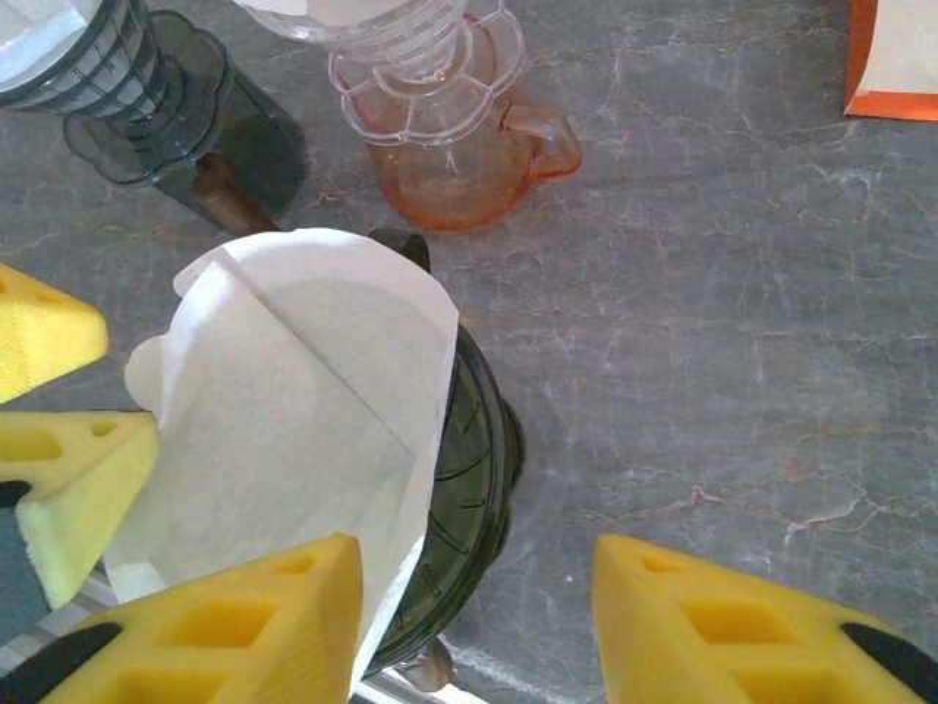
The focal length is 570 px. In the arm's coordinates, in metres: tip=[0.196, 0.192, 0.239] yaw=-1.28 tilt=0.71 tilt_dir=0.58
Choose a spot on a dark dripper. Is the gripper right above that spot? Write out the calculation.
Dark dripper: pixel (478, 455)
Spot straight below the gripper: (575, 502)
Error right in the picture ≈ -0.010 m
Error up in the picture ≈ 0.019 m
Picture right, in the arm's axes = (cos(yaw), sin(yaw)) = (cos(-1.28), sin(-1.28)) = (0.287, -0.958)
Picture up, in the arm's axes = (-sin(yaw), cos(yaw)) = (0.958, 0.287)
Move = error right * picture right + error up * picture up = -0.010 * (0.287, -0.958) + 0.019 * (0.958, 0.287) = (0.015, 0.015) m
New position = tip + move = (0.196, 0.192) + (0.015, 0.015) = (0.211, 0.207) m
Length of the move = sqrt(0.015^2 + 0.015^2) = 0.021 m
Lined up (within 0.02 m)? 0.021 >= 0.02, so no
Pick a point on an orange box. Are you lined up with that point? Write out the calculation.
Orange box: pixel (894, 59)
Spot straight below the gripper: (575, 502)
Error right in the picture ≈ 0.168 m
Error up in the picture ≈ 0.216 m
Picture right, in the arm's axes = (cos(yaw), sin(yaw)) = (cos(-1.28), sin(-1.28)) = (0.287, -0.958)
Picture up, in the arm's axes = (-sin(yaw), cos(yaw)) = (0.958, 0.287)
Move = error right * picture right + error up * picture up = 0.168 * (0.287, -0.958) + 0.216 * (0.958, 0.287) = (0.255, -0.099) m
New position = tip + move = (0.196, 0.192) + (0.255, -0.099) = (0.451, 0.093) m
Length of the move = sqrt(0.255^2 + (-0.099)^2) = 0.274 m
Lined up (within 0.02 m)? 0.274 >= 0.02, so no
